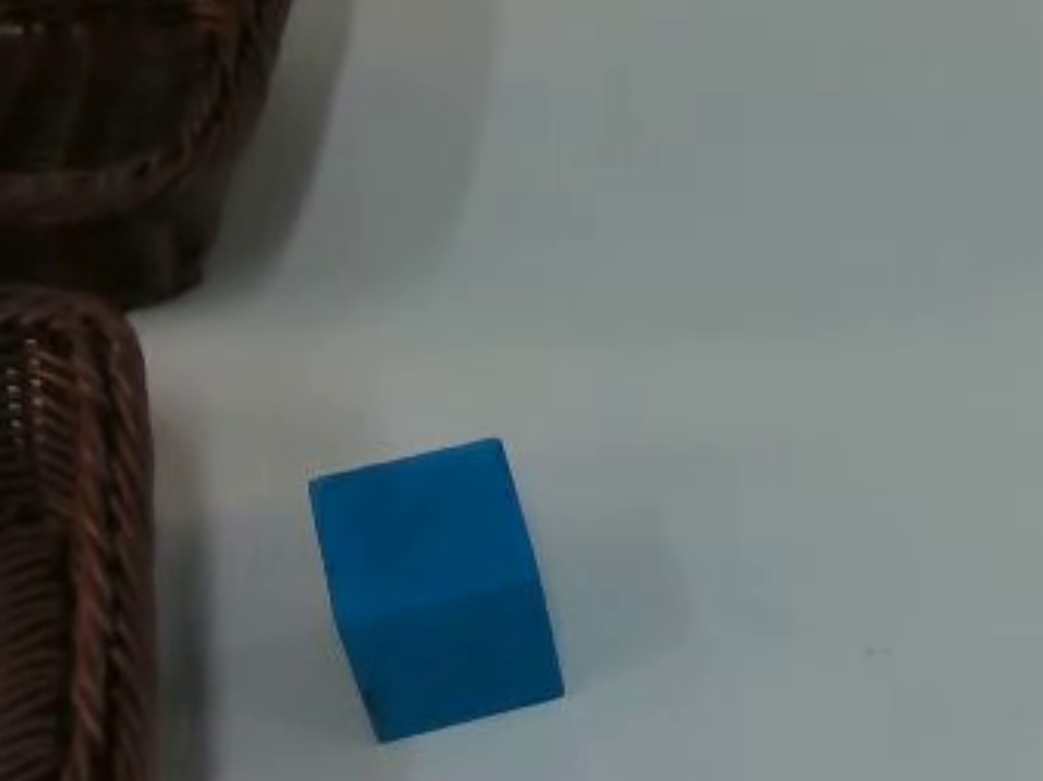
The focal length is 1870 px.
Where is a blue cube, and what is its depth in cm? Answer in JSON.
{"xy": [427, 551], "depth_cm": 44.8}
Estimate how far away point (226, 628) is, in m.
0.50
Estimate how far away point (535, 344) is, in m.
0.57
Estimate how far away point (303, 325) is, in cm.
57.4
